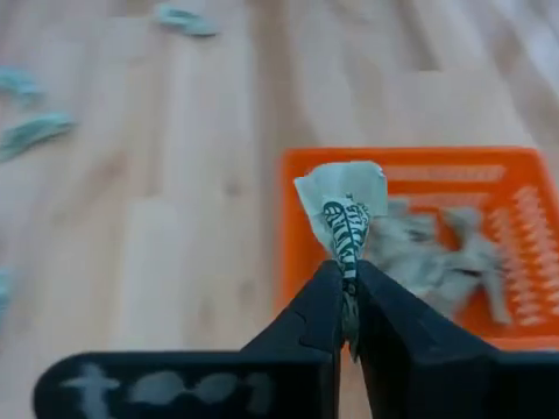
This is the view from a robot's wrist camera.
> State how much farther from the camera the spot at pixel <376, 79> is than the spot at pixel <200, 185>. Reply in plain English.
Something like 1.9 inches.
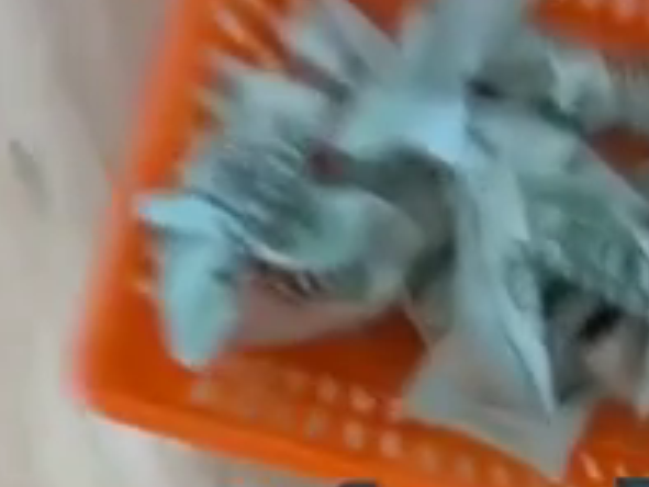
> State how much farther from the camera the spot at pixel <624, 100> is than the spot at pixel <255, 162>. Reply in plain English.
Something like 1.2 inches.
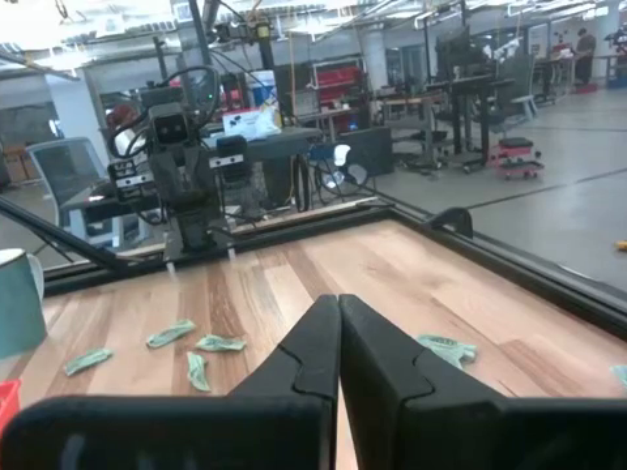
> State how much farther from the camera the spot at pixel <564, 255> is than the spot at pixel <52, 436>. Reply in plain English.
Something like 93.7 inches.
